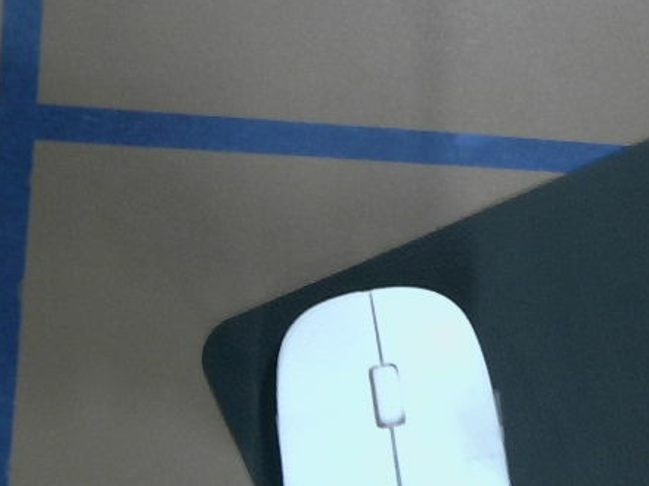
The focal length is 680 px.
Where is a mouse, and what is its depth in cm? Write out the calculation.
Pixel: (394, 460)
Edges: (279, 432), (498, 413)
Apparent span = √((498 − 279)² + (432 − 413)²) = 220 px
True span ≈ 5.7 cm
Depth = focal length × true span ÷ apparent span = 680 × 5.7 ÷ 220 = 17.6 cm
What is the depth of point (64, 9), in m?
0.188
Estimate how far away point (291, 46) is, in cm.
19.9
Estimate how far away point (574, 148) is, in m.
0.215
